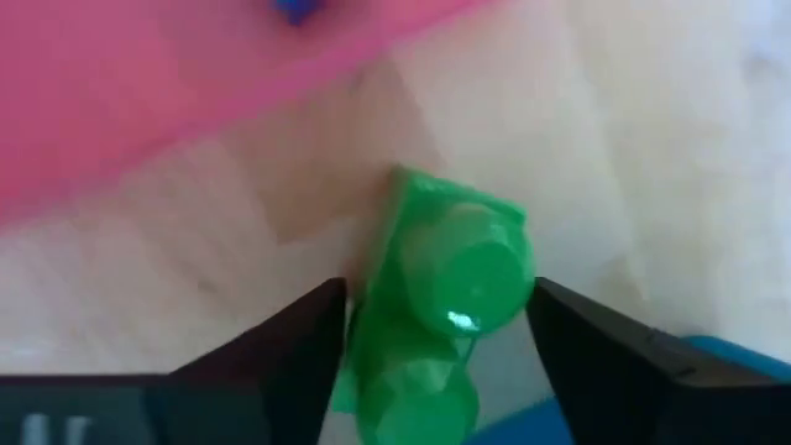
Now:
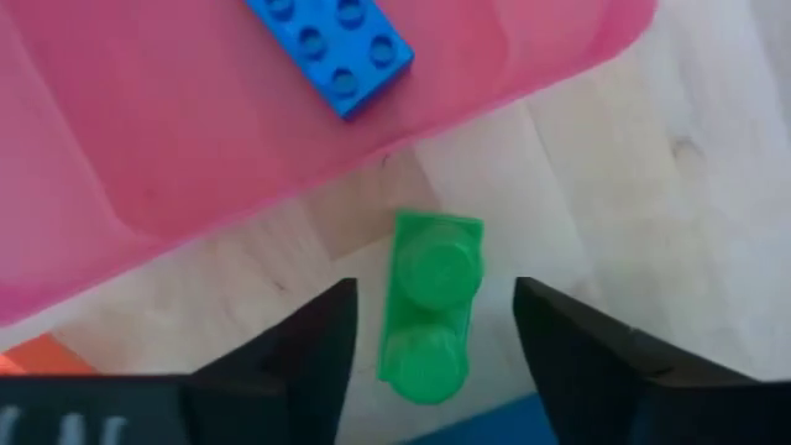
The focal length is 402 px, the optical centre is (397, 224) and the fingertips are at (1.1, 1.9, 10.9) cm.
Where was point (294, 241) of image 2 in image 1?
[219, 216]
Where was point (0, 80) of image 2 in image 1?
out of view
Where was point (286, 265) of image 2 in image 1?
[208, 251]
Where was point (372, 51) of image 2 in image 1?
out of view
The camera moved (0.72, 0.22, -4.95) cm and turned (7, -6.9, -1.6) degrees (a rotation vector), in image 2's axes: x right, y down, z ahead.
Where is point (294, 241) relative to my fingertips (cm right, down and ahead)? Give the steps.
In image 1: (219, 216)
Lens distortion: small
With the camera's turn undone = (219, 216) rotated by (-7, 6.9, 1.6) degrees = (273, 260)
Parallax in x = 273 − 294 = -21 px
Pixels from centre = 273 − 397 = -124 px
Depth = (focal length × move right − pixels from centre × move ahead) / parallax = (402 × 0.72 − (-124) × (-4.95)) / (-21) = (289.44 − 613.8) / (-21) = -324.36 / (-21) = 15.4 cm
Right of the camera = (x − centre x) × depth / focal length = (294 − 397) × 15.4 / 402 = -3.9 cm
Down from the camera = (y − centre y) × depth / focal length = (241 − 224) × 15.4 / 402 = 0.7 cm
Offset = (right, down, depth) − fingertips = (-3.9, 0.7, 15.4) − (1.1, 1.9, 10.9) = (-5.0, -1.2, 4.5) cm
Between the fingers? no
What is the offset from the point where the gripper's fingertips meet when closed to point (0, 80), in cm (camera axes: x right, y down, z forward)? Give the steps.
In image 1: out of view, so can't triangulate
Depth ≈ 14.2 cm
Right of the camera = (x − centre x) × depth / focal length = (0 − 397) × 14.2 / 402 = -14.0 cm
Down from the camera = (y − centre y) × depth / focal length = (80 − 224) × 14.2 / 402 = -5.1 cm
Offset = (right, down, depth) − fingertips = (-14.0, -5.1, 14.2) − (1.1, 1.9, 10.9) = (-15.1, -7.0, 3.3) cm
Between the fingers? no
